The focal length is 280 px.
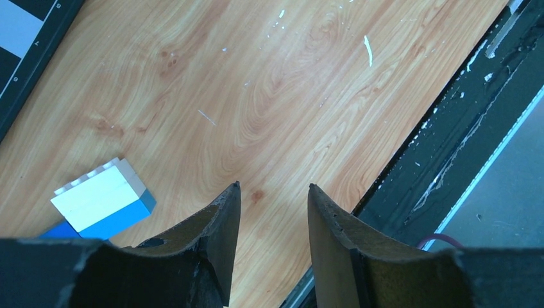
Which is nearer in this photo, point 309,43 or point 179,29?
point 179,29

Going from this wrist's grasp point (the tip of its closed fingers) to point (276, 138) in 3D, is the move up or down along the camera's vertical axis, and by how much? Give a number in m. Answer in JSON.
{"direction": "up", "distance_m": 0.038}

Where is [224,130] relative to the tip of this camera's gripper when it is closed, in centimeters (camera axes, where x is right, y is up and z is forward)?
(-5.5, 4.6, 14.9)

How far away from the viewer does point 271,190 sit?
324mm

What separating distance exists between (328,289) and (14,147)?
31.7 centimetres

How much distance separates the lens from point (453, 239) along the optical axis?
398 millimetres

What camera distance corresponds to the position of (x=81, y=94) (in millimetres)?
261

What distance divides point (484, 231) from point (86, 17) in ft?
1.845

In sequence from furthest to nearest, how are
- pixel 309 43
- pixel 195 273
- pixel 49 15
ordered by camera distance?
pixel 309 43
pixel 49 15
pixel 195 273

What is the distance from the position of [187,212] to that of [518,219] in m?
0.482

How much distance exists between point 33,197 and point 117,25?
187 mm

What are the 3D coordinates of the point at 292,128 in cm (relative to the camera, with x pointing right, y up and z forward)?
(1.7, 3.2, 31.5)

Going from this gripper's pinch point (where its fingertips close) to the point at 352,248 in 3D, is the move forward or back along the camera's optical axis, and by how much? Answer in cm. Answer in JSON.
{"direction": "back", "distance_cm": 8.0}

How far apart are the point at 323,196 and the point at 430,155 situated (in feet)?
0.985

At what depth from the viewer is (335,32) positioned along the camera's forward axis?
0.302 m

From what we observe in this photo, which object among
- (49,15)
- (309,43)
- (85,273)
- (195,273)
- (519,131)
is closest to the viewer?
(85,273)

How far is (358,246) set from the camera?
0.073 meters

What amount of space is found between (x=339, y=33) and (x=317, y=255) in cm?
26.6

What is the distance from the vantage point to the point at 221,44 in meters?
0.279

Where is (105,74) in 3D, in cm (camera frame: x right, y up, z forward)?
(-16.4, 7.9, 26.2)

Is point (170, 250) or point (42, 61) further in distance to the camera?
point (42, 61)

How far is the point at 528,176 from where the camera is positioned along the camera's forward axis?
40.6cm

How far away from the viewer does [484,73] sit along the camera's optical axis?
35.6 centimetres

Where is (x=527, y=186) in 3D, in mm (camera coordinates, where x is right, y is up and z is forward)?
(373, -44, 409)

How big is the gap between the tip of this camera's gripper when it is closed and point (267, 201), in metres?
0.181

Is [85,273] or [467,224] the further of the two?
[467,224]

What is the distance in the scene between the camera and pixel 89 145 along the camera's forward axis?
272 millimetres
